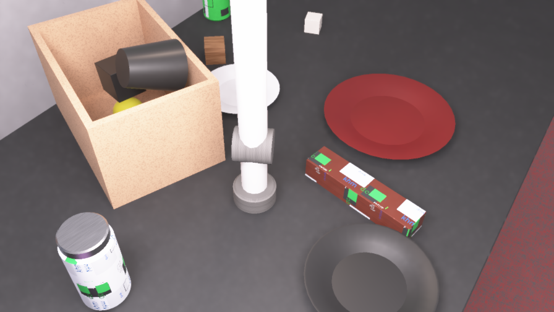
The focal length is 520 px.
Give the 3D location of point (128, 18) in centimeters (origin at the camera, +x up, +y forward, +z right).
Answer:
(25.2, 94.8, -27.2)

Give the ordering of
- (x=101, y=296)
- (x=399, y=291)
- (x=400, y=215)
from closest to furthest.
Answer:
1. (x=101, y=296)
2. (x=399, y=291)
3. (x=400, y=215)

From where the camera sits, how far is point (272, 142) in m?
0.728

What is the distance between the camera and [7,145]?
0.910m

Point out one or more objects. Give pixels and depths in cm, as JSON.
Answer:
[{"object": "cup", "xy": [153, 66], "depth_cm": 79.0}, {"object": "box", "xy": [364, 192], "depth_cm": 79.6}, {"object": "cube", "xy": [214, 50], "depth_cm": 106.1}, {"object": "plate", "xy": [389, 116], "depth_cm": 97.2}]

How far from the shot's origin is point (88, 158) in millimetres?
844

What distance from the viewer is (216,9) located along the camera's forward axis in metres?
1.174

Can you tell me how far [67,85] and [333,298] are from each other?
0.487 m

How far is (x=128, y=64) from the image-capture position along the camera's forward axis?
774 millimetres

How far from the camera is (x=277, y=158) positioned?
2.946ft

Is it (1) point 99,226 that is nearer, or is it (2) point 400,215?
(1) point 99,226

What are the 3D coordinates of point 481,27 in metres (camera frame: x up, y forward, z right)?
(0.297, 1.201, 0.475)

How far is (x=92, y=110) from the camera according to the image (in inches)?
38.32

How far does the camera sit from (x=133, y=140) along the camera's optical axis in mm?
750

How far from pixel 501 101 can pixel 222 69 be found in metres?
0.556

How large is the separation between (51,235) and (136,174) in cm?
15.5

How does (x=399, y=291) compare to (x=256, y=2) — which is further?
(x=399, y=291)

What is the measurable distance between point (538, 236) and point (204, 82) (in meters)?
1.250
